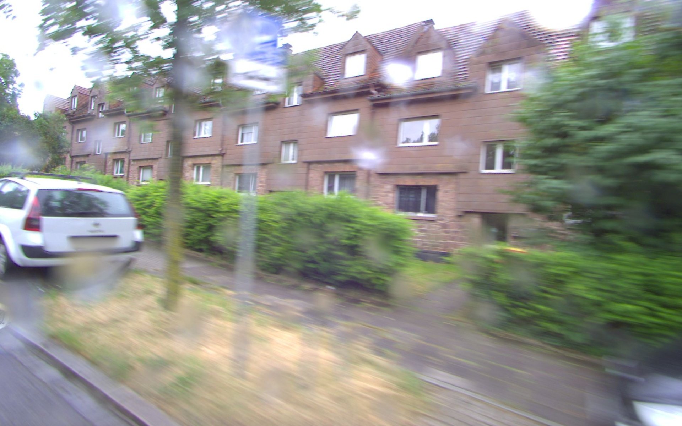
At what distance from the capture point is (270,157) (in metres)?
17.8

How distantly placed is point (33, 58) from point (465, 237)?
12.2 metres

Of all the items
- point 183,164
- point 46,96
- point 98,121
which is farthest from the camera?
point 46,96

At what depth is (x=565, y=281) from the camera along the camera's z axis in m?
4.80

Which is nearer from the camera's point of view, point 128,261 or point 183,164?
point 183,164

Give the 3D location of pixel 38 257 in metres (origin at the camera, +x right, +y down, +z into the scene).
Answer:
(-4.13, 0.46, 4.76)

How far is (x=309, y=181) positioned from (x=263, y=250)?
957 centimetres

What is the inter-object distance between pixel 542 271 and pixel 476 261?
86 centimetres

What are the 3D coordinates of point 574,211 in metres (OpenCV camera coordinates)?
(3.40, -0.16, 5.13)

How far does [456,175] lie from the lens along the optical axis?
13090 mm

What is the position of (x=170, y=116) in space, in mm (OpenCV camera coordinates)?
(-1896, -1121, 3860)

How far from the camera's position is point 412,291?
721cm

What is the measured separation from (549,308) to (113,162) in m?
30.1

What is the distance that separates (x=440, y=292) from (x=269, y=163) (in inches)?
491

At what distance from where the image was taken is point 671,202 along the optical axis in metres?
4.74

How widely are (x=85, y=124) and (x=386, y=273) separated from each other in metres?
32.5

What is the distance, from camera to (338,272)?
6479 mm

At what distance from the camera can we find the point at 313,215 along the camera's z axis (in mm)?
6536

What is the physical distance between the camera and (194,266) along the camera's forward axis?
729 cm

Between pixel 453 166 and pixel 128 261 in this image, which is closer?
pixel 128 261

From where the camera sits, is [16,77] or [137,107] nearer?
[137,107]

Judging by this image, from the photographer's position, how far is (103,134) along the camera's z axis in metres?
26.9

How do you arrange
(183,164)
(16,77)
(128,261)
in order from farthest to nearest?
(16,77) > (128,261) > (183,164)
